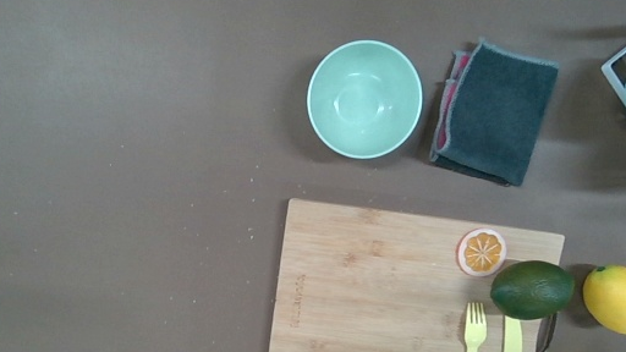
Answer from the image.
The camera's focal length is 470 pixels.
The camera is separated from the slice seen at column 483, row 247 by 21.7 inches.
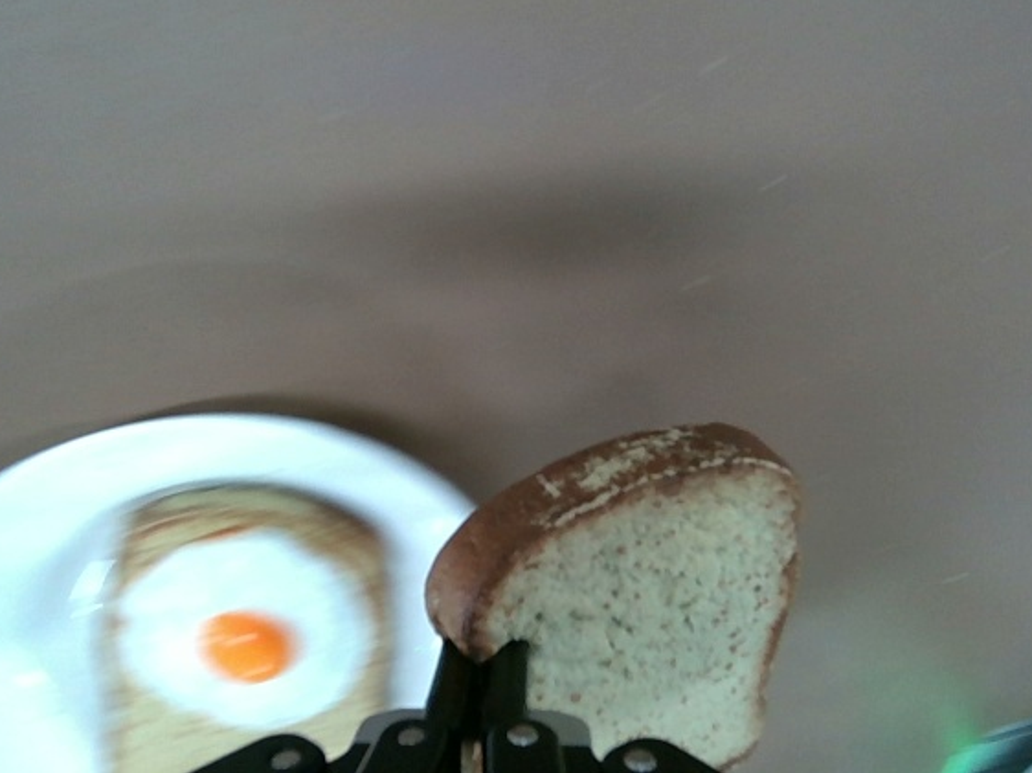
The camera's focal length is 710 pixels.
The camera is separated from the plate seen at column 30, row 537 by 9.5 inches.
